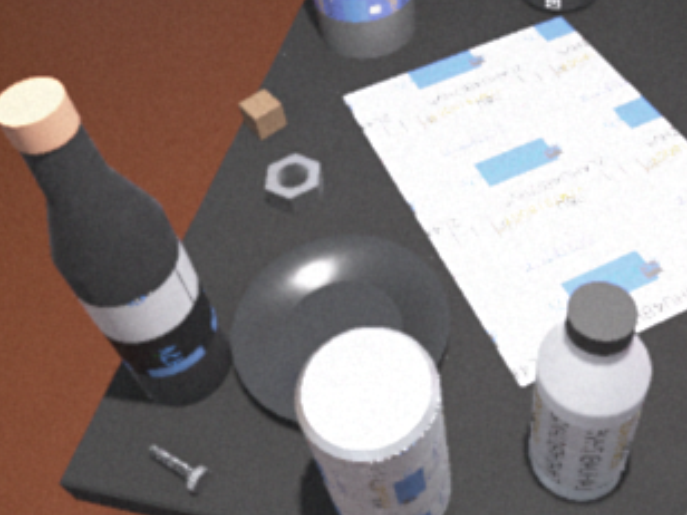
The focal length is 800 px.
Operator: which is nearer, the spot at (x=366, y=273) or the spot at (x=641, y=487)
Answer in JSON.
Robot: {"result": "spot at (x=641, y=487)"}
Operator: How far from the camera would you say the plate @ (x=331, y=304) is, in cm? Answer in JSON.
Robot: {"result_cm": 53.6}
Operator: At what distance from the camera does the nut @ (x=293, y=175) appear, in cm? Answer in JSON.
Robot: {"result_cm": 60.6}
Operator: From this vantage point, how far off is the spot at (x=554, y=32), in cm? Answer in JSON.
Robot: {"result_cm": 67.3}
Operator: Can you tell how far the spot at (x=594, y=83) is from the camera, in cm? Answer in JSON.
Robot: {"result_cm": 62.8}
